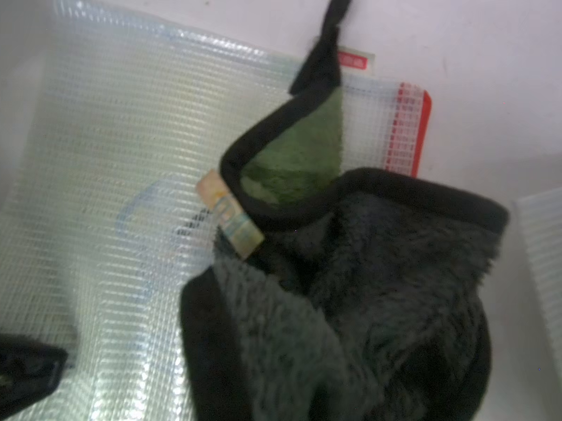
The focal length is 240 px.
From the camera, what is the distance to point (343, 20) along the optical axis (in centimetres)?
11.7

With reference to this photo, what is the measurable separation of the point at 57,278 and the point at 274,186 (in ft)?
0.333

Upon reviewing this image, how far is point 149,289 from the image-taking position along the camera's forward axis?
0.104m

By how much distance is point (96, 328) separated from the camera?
4.01 inches

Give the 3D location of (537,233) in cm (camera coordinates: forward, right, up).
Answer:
(11.6, 12.7, -1.1)

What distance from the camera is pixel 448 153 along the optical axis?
117 mm

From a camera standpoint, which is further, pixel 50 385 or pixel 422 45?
pixel 422 45

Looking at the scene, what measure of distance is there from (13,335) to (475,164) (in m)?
0.218

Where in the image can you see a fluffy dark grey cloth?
[346,292]

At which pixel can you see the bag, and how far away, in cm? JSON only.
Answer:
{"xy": [91, 218], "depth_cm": 10.5}

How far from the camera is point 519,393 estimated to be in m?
0.111

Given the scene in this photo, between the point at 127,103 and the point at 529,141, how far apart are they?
198mm

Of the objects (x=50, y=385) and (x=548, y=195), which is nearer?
(x=50, y=385)

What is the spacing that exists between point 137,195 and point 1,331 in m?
0.074

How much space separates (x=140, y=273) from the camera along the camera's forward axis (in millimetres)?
104

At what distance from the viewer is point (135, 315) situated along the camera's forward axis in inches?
4.04

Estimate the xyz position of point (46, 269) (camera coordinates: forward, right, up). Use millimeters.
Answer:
(102, -101, -24)

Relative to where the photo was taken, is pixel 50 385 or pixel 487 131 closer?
pixel 50 385

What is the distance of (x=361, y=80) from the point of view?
4.55 inches
